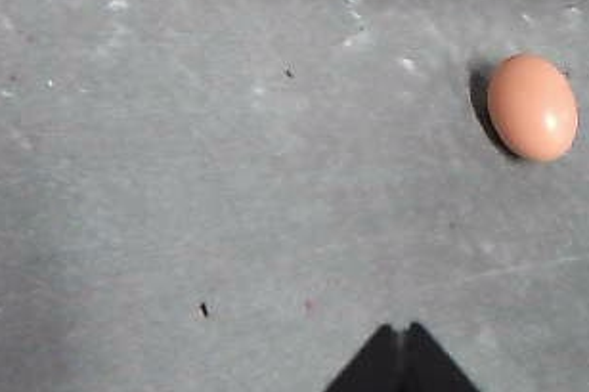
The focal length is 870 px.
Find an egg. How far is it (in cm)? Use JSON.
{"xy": [532, 104], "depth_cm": 43.8}
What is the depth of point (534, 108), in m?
0.438
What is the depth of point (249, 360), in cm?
32.1
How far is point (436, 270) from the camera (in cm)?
39.0
